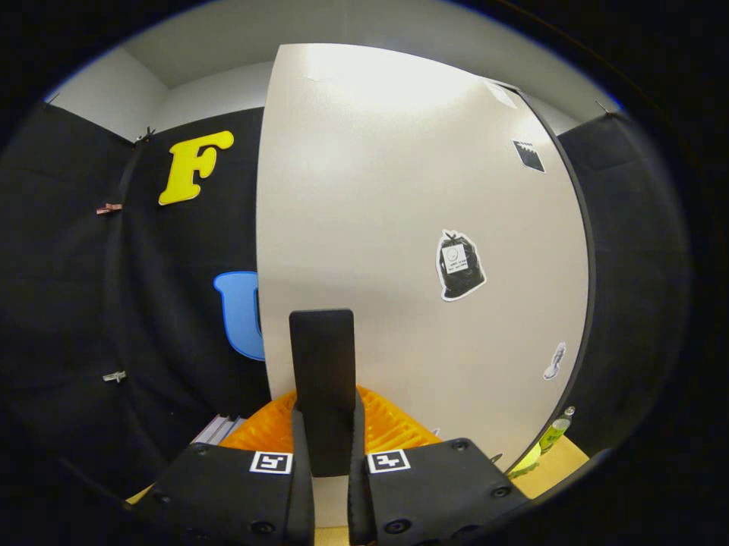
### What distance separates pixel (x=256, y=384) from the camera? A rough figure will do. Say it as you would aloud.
sixty-two centimetres

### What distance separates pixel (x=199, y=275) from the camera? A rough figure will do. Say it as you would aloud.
sixty-four centimetres

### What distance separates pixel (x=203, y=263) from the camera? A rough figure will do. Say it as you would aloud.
sixty-four centimetres

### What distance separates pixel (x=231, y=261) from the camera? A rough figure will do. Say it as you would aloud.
sixty-six centimetres

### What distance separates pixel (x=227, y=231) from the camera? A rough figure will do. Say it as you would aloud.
sixty-seven centimetres

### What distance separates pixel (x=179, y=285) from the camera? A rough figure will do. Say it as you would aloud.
sixty-two centimetres

